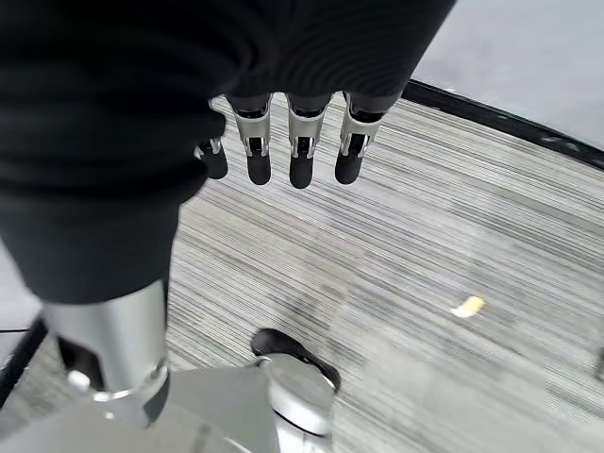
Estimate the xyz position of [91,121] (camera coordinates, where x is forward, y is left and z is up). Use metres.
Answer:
(0.045, 0.030, 0.018)

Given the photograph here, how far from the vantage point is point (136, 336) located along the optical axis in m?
0.07

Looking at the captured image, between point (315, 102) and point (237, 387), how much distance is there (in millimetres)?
209

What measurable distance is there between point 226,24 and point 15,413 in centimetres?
89.4

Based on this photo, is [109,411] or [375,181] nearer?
[109,411]

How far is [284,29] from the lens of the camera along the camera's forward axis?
0.07 meters

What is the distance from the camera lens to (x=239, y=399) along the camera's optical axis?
22.2 cm

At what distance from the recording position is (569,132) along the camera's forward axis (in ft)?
2.00

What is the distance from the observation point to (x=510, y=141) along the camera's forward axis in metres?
0.66

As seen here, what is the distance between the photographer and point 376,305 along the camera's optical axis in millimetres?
603

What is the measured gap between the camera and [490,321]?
57.2cm

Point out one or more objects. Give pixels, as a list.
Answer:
- small yellowish scrap (467,305)

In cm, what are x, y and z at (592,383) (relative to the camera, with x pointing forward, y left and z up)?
(53.0, -55.7, -26.1)

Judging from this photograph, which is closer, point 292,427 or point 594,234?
point 292,427

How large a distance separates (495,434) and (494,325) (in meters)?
0.19

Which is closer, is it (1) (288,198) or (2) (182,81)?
(2) (182,81)

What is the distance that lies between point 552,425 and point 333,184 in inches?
23.97

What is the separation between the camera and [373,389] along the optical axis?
56.6cm
